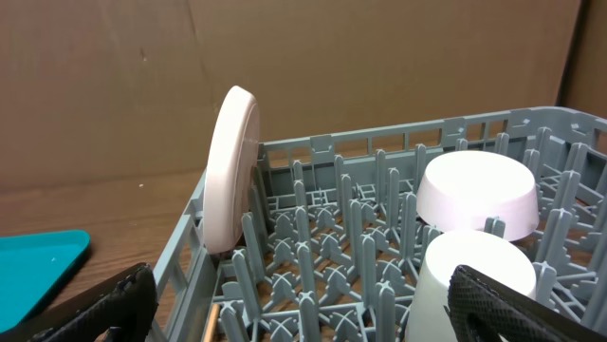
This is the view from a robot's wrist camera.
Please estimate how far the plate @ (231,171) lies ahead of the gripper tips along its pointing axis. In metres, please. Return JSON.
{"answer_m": 0.165}
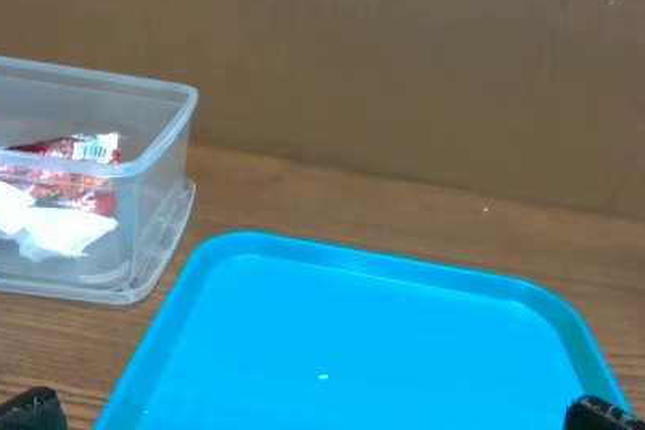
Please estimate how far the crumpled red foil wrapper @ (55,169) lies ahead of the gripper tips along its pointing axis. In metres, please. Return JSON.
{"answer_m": 0.220}
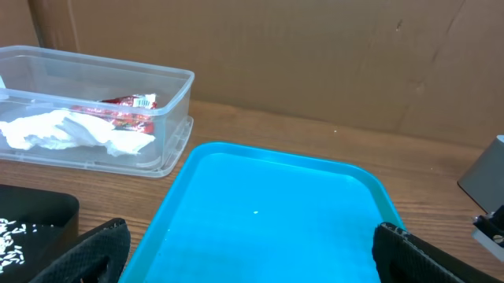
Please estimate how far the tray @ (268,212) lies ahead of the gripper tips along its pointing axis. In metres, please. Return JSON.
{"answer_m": 0.186}
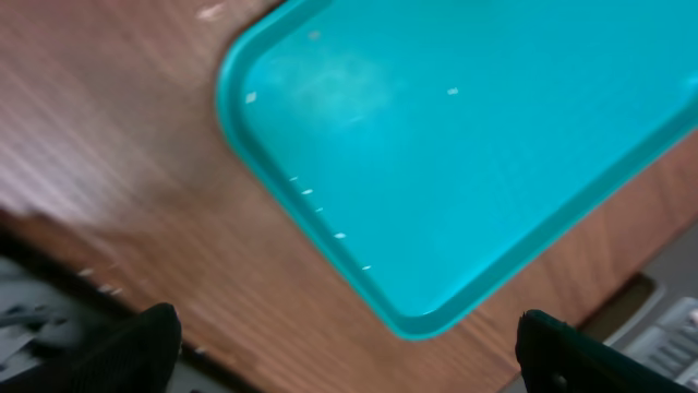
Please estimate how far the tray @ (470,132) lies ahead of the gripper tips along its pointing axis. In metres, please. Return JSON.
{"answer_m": 0.203}
